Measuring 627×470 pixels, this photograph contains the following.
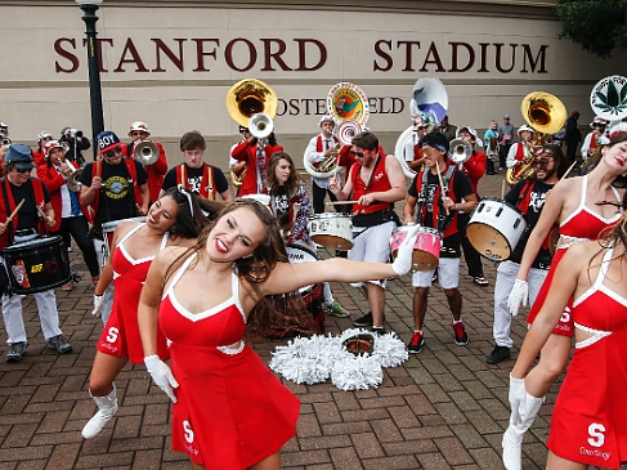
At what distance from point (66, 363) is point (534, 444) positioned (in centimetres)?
425

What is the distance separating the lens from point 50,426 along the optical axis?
4944mm

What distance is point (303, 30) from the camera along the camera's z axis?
64.0 feet

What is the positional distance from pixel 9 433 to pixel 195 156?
384 cm

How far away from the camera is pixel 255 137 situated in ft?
28.4

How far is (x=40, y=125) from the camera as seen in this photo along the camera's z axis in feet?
61.3

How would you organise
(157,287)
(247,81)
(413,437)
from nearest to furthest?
(157,287), (413,437), (247,81)

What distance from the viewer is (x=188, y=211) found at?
3907 millimetres

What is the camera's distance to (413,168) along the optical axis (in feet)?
29.9

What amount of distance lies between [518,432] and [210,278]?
7.90 feet

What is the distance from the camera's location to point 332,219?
601 centimetres

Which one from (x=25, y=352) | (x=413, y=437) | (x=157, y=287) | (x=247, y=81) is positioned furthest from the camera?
(x=247, y=81)

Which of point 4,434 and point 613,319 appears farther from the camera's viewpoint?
point 4,434

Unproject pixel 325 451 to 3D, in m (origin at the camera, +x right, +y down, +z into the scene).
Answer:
(0.08, 1.49, 4.46)

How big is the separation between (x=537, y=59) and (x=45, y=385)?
66.4 ft

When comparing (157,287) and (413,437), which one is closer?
(157,287)

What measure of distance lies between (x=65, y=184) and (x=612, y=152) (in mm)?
6060

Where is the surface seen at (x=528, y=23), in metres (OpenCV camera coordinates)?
(7.08, -6.95, 21.38)

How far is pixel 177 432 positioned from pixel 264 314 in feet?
2.18

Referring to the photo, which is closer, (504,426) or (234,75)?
(504,426)

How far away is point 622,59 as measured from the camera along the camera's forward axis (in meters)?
23.2

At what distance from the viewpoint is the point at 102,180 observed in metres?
7.28

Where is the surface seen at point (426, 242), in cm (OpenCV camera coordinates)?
(87, 6, 499)
